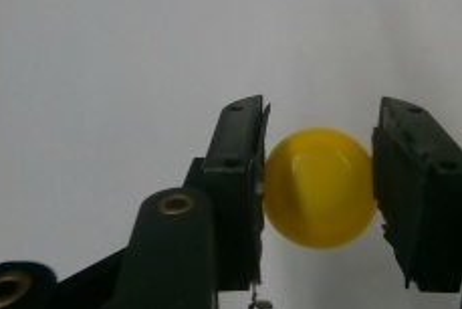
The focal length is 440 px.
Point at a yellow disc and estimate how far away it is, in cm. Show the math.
Pixel: (317, 186)
Edges: (319, 130), (319, 247)
Size in pixels = 247 - 130 = 117 px
Real size ~ 2.2 cm
Distance from the camera = focal length * real size / size in pixels = 440 * 2.2 / 117 = 8.3 cm
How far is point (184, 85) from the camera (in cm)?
19.8
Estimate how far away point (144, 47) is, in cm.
20.4
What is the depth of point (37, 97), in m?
0.19
